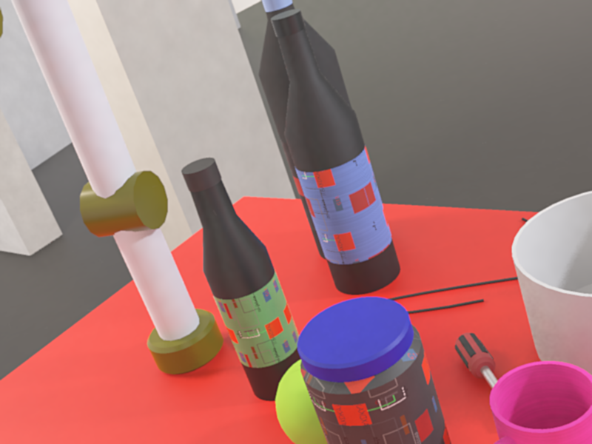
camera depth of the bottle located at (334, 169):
78.0 cm
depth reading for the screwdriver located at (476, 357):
65.8 cm
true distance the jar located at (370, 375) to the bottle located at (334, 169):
32.2 cm
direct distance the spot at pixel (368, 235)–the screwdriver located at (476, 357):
20.1 cm
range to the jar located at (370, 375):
49.5 cm
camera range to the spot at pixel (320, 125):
76.5 cm
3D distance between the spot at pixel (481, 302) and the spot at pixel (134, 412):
35.9 cm
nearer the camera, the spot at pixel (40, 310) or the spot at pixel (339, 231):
the spot at pixel (339, 231)
